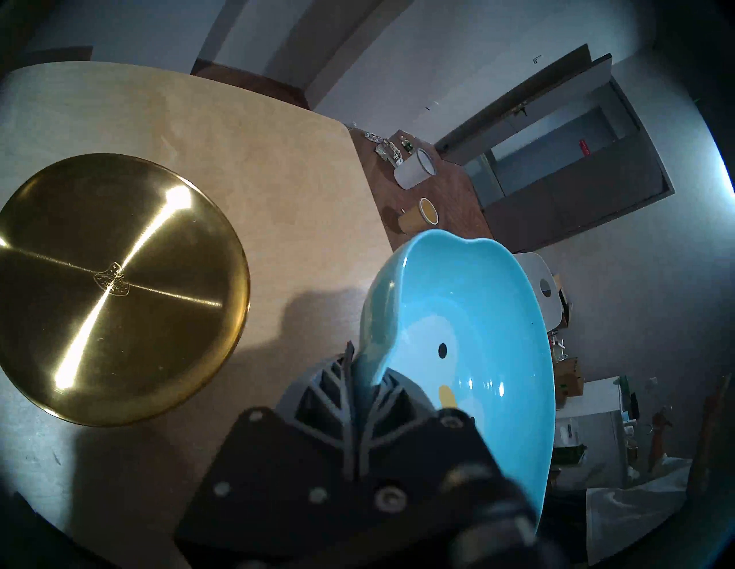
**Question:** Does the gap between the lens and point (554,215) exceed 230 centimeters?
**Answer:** yes

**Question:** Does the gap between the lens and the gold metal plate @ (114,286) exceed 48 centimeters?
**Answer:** no

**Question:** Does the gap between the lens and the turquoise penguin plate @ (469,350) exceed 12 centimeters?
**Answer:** yes

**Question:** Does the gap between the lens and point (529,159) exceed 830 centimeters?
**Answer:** no

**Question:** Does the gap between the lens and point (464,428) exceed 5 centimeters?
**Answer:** yes

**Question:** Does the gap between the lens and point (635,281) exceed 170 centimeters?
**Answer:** yes

